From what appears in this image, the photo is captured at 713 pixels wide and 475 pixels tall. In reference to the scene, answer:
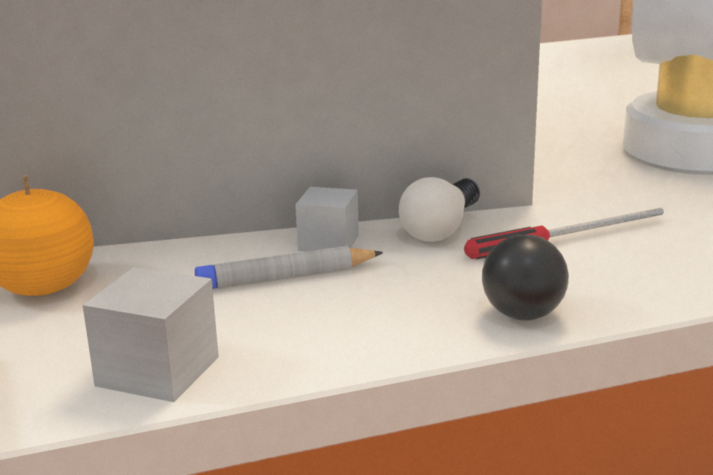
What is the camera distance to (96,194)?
0.593m

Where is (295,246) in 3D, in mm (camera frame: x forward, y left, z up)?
(598, 36, -5)

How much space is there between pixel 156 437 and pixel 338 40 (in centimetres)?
26.2

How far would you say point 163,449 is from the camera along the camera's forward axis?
435 millimetres

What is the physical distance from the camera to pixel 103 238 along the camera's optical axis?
1.984 feet

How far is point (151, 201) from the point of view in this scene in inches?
23.66

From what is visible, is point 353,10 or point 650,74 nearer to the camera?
point 353,10

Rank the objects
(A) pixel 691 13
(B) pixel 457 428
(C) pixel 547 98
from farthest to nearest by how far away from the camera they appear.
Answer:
(B) pixel 457 428
(C) pixel 547 98
(A) pixel 691 13

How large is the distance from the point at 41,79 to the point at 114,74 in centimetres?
4.0

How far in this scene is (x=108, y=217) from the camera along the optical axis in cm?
60.0

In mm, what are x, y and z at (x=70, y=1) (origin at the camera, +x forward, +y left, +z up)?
(549, 155, 128)

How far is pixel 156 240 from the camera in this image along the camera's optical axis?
0.611 metres

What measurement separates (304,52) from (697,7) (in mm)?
269

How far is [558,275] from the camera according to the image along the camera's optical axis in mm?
487

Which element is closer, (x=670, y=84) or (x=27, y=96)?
(x=27, y=96)

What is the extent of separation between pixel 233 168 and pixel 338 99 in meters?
0.075

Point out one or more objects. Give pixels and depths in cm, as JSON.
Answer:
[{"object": "ball", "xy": [525, 277], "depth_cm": 48.2}, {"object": "bulb", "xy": [436, 207], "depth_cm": 57.7}]

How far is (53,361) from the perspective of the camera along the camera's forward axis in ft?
1.580
